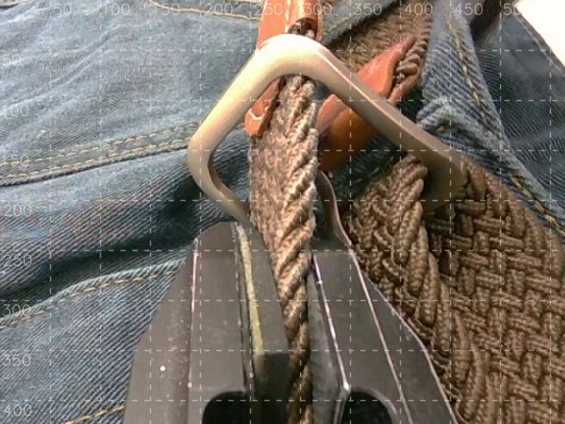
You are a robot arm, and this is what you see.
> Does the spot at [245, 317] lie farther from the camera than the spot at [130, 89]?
no
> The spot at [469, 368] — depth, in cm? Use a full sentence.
The distance between the lens and the spot at [469, 368] is 7.7 cm.
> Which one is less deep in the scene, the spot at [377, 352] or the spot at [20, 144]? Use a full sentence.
Of the spot at [377, 352] and the spot at [20, 144], nearest the camera position is the spot at [377, 352].
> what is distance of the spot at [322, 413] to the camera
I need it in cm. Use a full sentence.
The depth at the spot at [322, 413] is 6.2 cm.
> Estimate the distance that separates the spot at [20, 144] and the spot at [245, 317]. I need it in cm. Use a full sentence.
distance from the spot at [20, 144] to the spot at [245, 317] is roughly 15.1 cm
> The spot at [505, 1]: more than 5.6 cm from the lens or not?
yes
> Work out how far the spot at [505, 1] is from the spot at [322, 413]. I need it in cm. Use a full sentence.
As the crow flies, the spot at [505, 1] to the spot at [322, 413] is 11.0 cm.
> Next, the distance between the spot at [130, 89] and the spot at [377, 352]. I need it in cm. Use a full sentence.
A straight line from the spot at [130, 89] to the spot at [377, 352] would be 16.2 cm long.
